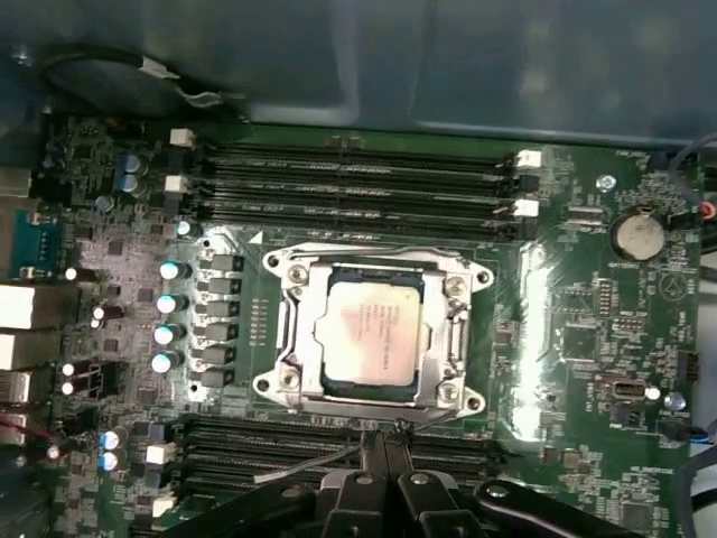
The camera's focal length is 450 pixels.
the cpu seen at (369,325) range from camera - 19.3 cm
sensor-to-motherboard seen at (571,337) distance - 19.8 cm
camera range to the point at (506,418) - 19.8 cm
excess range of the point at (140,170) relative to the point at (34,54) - 4.9 cm
